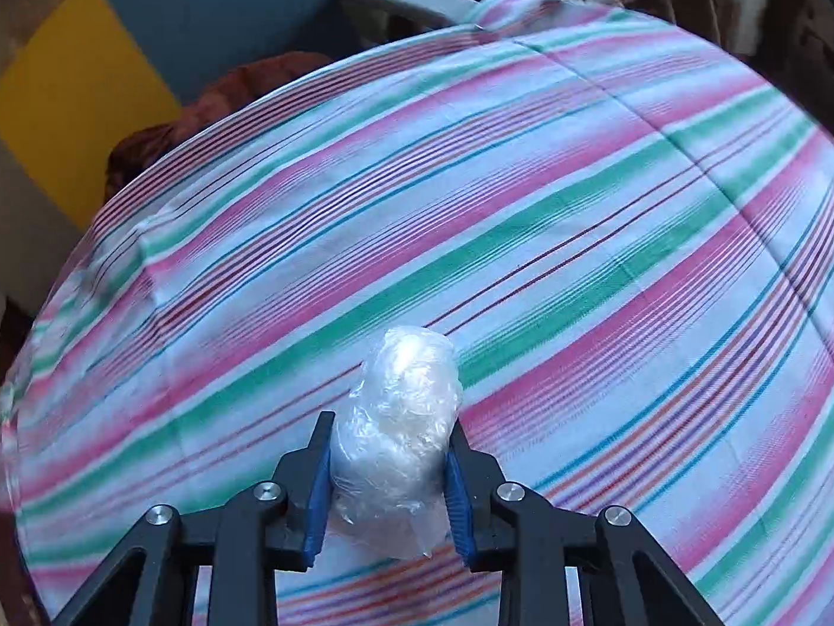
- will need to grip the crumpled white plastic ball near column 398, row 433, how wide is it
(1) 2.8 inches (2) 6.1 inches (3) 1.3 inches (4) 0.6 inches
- 3
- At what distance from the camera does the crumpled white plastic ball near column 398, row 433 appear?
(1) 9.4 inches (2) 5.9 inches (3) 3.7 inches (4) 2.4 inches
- 3
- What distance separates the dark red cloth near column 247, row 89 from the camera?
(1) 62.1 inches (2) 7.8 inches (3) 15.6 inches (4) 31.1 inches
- 3
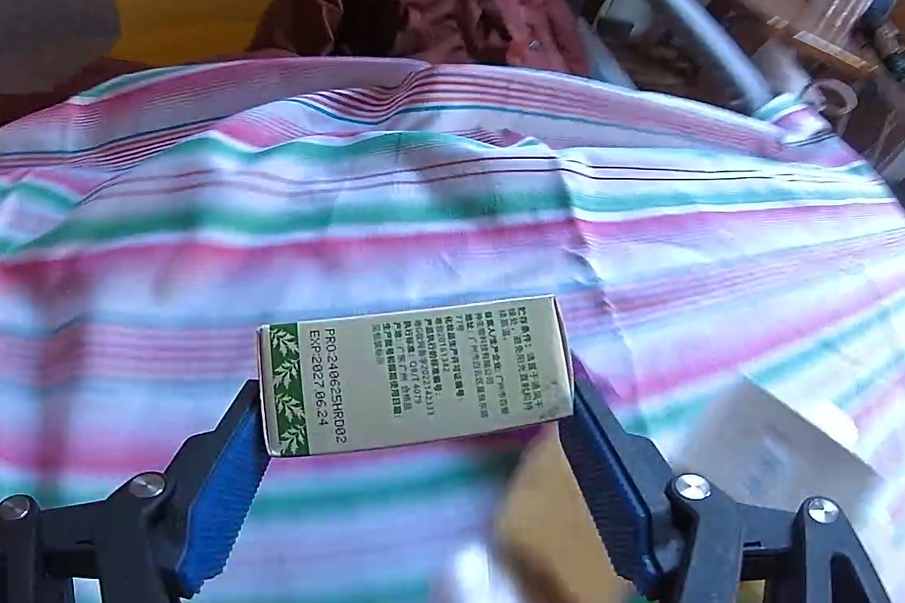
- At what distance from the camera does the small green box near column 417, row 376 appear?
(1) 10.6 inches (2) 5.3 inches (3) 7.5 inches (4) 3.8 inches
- 4
